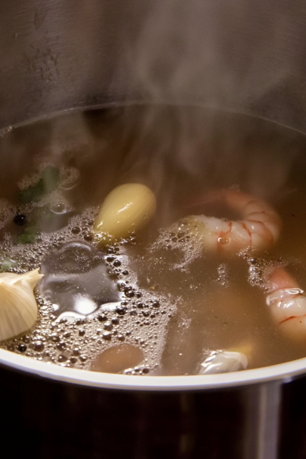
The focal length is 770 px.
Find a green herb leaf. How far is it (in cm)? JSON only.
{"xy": [41, 186], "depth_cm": 42.2}
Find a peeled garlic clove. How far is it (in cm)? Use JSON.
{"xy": [126, 210], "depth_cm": 39.5}
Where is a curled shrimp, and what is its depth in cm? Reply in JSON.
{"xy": [238, 230], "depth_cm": 38.7}
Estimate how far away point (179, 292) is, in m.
0.366
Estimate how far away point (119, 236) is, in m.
0.388
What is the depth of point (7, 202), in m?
0.411
